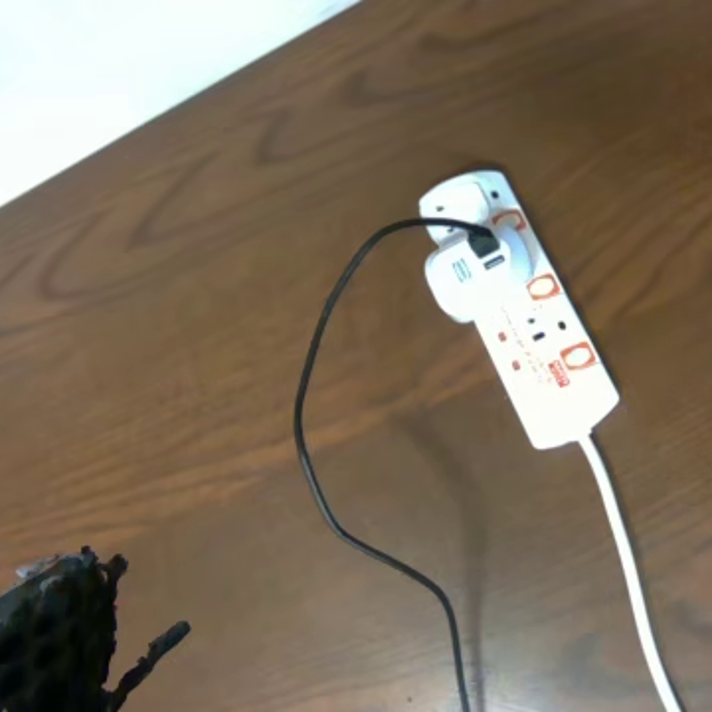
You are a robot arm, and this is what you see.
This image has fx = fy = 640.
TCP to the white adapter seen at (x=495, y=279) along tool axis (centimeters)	33.6
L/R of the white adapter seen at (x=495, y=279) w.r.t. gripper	right
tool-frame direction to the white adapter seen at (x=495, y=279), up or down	down
